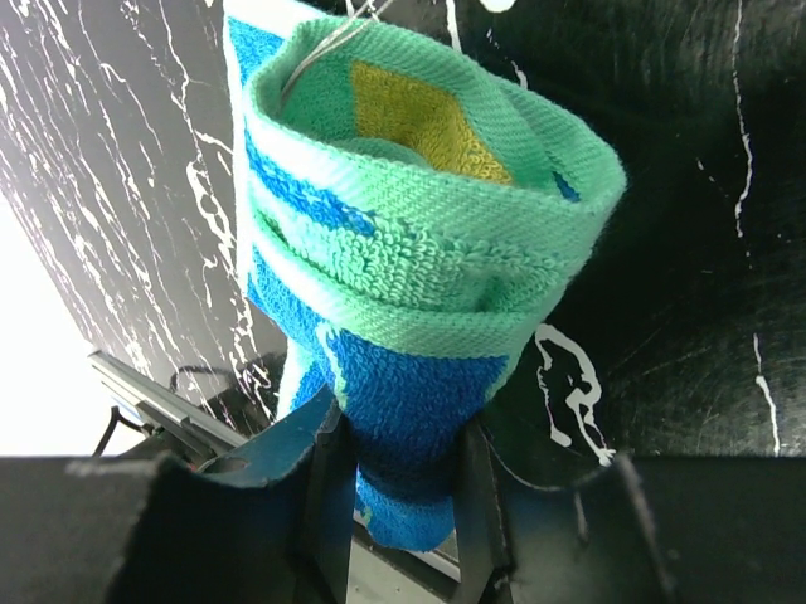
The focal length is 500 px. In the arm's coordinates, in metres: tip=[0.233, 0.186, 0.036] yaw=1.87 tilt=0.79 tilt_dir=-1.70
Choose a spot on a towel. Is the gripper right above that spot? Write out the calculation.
Towel: pixel (426, 204)
Where the gripper would land: (455, 333)
Gap right in the picture ≈ 0.038 m (measured in the arm's xy plane; from this camera angle, the point appears left of the landing spot)
Gap up in the picture ≈ 0.072 m
Picture right, in the arm's axes = (cos(yaw), sin(yaw)) = (cos(1.87), sin(1.87)) = (-0.295, 0.956)
Picture up, in the arm's axes = (-sin(yaw), cos(yaw)) = (-0.956, -0.295)
Move = gap right × picture right + gap up × picture up = 0.038 × (-0.295, 0.956) + 0.072 × (-0.956, -0.295) = (-0.080, 0.015) m
Target = tip + move = (0.233, 0.186) + (-0.080, 0.015) = (0.153, 0.201) m
Length of the move = √((-0.080)² + 0.015²) = 0.081 m
Lined up (within 0.02 m)? 0.081 ≥ 0.02, so no
